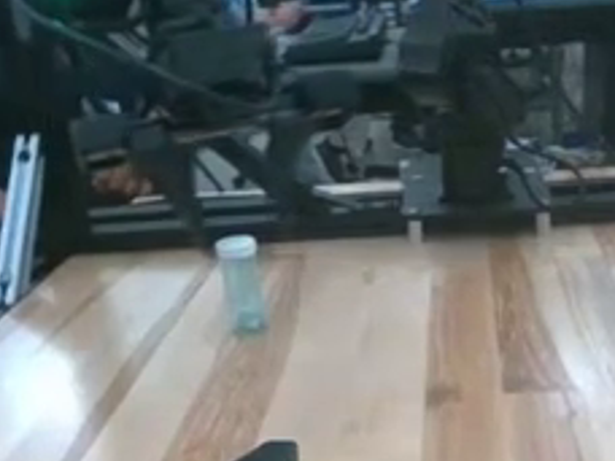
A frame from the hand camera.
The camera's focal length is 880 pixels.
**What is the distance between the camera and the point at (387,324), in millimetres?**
573 mm

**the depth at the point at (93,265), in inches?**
29.8 in

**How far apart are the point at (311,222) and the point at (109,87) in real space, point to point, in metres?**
0.233 m

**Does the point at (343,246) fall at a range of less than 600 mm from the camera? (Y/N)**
N

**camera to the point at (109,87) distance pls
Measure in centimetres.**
58.2 cm

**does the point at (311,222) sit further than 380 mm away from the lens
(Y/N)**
Y

